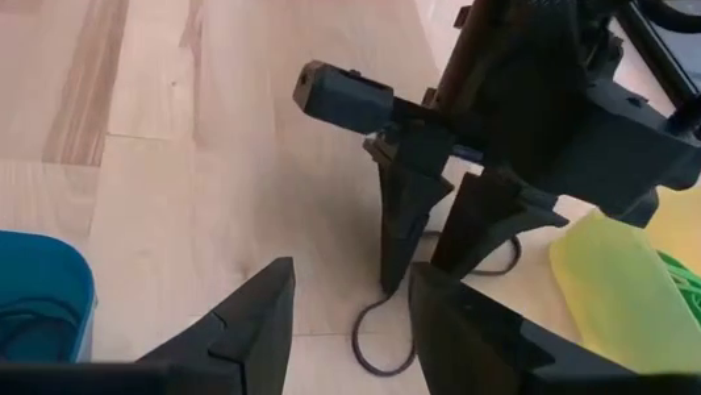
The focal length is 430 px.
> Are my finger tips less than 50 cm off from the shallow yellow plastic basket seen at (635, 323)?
Yes.
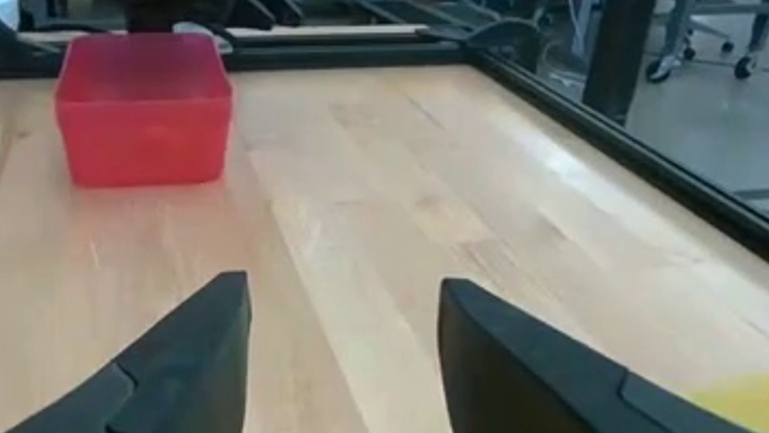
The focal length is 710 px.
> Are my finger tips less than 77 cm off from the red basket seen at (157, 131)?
Yes.
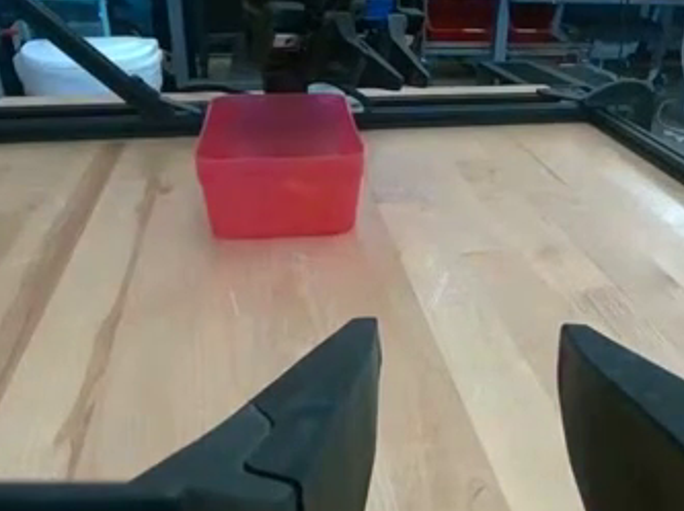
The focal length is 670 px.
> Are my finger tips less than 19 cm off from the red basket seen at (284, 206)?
No.
